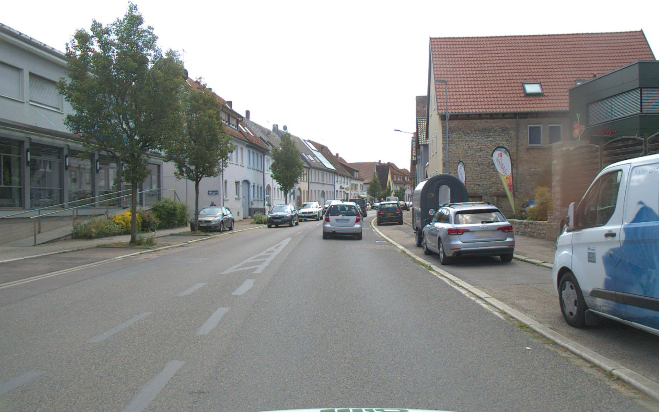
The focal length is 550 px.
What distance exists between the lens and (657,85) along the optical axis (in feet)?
85.3

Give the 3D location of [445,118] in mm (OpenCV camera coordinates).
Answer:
(7433, -5397, 37344)

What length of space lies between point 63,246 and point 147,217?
8428 millimetres

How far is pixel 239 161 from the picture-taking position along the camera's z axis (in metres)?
48.3

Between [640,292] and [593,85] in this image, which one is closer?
[640,292]

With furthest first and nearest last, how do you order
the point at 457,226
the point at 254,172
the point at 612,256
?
the point at 254,172, the point at 457,226, the point at 612,256

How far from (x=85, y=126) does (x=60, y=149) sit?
277 inches

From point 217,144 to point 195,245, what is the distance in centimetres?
871

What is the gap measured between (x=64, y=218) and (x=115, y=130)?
323 inches

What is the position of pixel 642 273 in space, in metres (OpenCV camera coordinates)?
(3.03, 0.66, 5.47)

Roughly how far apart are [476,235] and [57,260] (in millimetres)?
12110

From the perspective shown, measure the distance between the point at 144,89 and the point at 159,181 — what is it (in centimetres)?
1841

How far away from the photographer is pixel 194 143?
91.3 feet

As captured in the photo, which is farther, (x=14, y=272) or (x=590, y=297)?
(x=14, y=272)

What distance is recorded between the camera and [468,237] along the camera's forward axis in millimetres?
13235

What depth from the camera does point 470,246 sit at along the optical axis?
1315 centimetres

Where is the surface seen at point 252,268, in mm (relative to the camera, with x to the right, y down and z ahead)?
(-1928, 1470, 12939)

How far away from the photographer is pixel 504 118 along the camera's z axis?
3711 cm

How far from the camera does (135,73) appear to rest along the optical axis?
22285 millimetres

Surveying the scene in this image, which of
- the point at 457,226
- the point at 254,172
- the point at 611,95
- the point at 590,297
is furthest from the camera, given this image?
the point at 254,172

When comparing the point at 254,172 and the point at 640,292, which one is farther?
the point at 254,172

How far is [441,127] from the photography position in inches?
1471

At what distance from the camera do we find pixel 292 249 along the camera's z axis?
18154 millimetres
